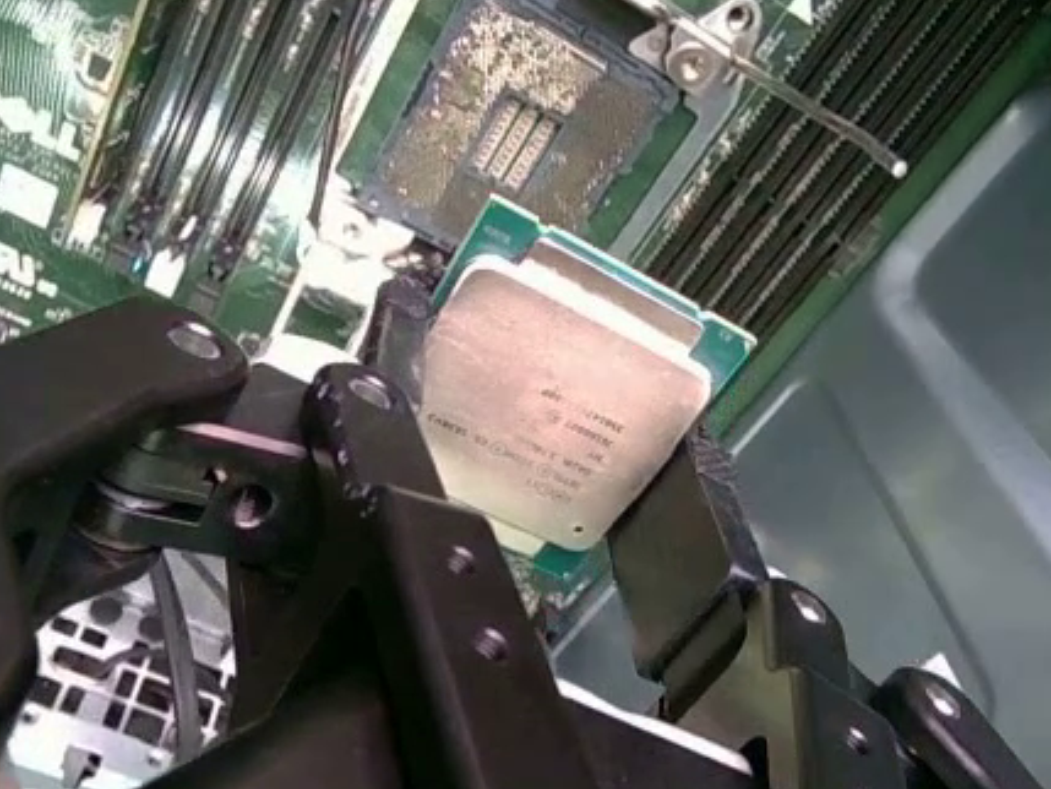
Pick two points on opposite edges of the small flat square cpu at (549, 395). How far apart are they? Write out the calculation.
True span ≈ 4.3 cm
Opposite edges: (427, 327), (664, 460)
Apparent span = √((664 − 427)² + (460 − 327)²) = 272 px
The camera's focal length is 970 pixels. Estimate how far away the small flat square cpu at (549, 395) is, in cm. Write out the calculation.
Distance = focal length × true span ÷ apparent span = 970 × 4.3 ÷ 272 = 15.3 cm
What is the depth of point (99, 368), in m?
0.09
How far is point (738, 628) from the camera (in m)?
0.12
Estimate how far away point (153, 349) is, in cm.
10.1
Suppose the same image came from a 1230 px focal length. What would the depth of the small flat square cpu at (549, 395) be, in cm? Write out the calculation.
Distance = focal length × true span ÷ apparent span = 1230 × 4.3 ÷ 272 = 19.4 cm
